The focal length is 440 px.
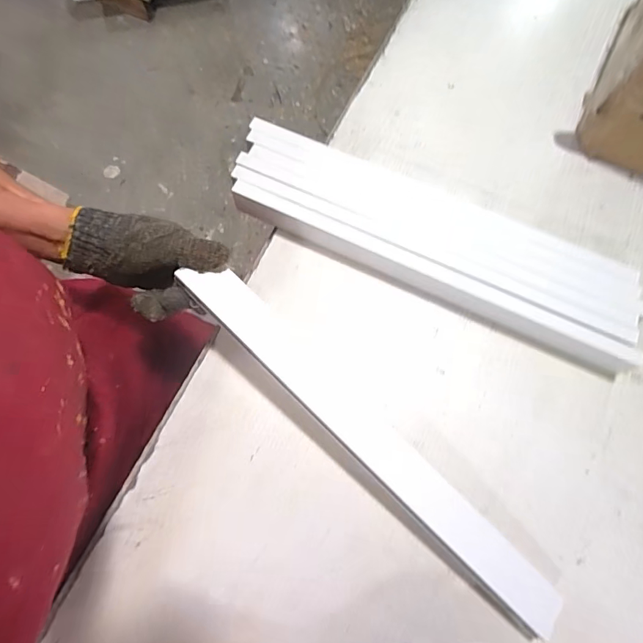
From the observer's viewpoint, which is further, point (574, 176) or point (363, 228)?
point (574, 176)

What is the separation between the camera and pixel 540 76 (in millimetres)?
555

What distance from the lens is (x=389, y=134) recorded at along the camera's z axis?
524mm

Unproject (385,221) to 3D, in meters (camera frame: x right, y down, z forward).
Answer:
(0.067, -0.104, 0.449)

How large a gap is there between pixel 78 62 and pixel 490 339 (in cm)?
192.3

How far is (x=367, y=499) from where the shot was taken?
408 millimetres

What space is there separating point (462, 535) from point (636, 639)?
17.5 centimetres

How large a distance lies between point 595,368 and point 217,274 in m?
0.390

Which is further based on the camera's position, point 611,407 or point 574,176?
point 574,176

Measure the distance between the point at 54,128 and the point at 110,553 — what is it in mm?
1650

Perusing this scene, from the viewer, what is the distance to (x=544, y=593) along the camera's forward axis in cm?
37.0

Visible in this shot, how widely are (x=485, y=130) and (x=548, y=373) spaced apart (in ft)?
1.001

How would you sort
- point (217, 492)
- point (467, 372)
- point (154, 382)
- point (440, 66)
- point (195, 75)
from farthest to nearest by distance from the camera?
point (195, 75) → point (440, 66) → point (154, 382) → point (467, 372) → point (217, 492)

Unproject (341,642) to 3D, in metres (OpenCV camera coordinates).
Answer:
(0.017, 0.266, 0.373)

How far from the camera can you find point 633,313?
1.396ft

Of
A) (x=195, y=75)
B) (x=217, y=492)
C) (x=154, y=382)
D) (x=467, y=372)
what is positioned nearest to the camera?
(x=217, y=492)

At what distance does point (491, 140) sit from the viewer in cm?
53.5

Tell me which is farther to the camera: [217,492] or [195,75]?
[195,75]

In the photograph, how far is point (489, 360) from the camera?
449 millimetres

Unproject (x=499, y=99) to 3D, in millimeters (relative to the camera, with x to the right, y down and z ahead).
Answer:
(229, -285, 551)

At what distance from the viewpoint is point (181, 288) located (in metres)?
0.390

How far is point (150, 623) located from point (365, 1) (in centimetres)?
207.6

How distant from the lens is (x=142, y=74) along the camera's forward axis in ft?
5.249
